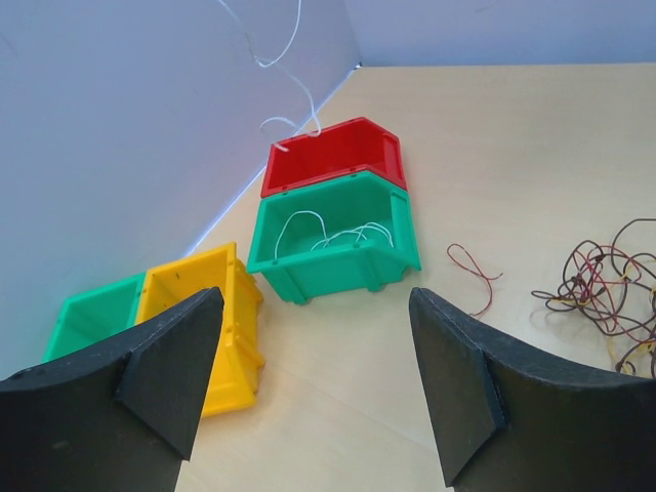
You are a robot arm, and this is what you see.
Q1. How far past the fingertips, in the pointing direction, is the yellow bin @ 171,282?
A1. 0.199 metres

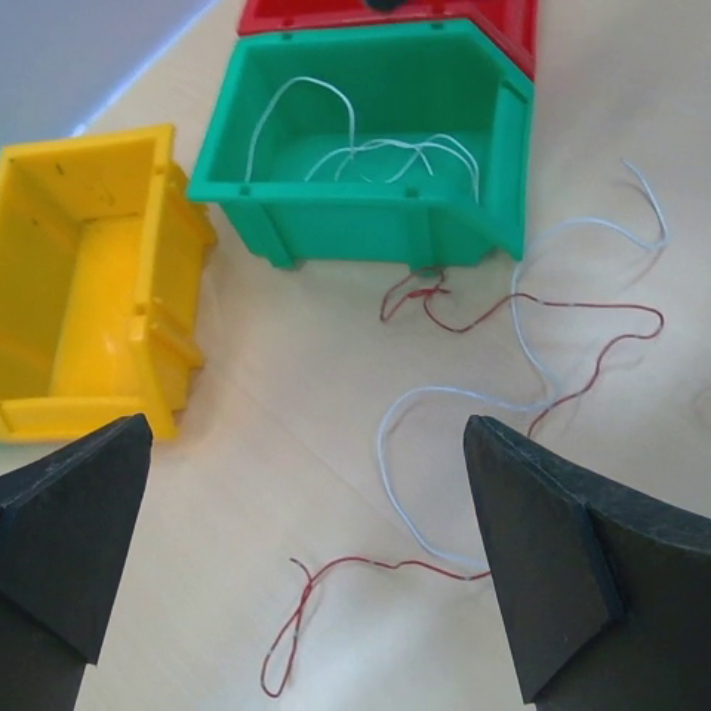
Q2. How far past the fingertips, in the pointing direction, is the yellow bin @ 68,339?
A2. 0.178 metres

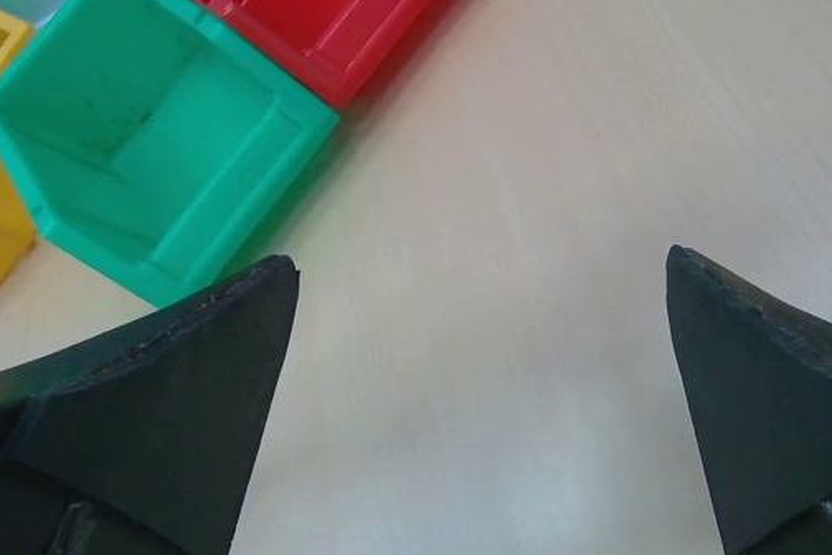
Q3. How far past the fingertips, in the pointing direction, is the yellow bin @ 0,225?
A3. 0.158 metres

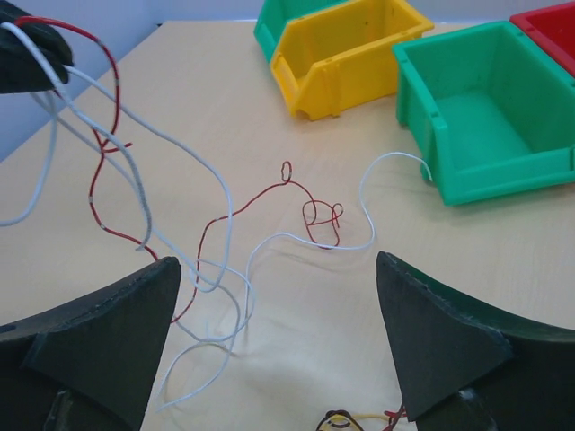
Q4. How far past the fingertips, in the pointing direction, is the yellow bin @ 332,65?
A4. 0.295 metres

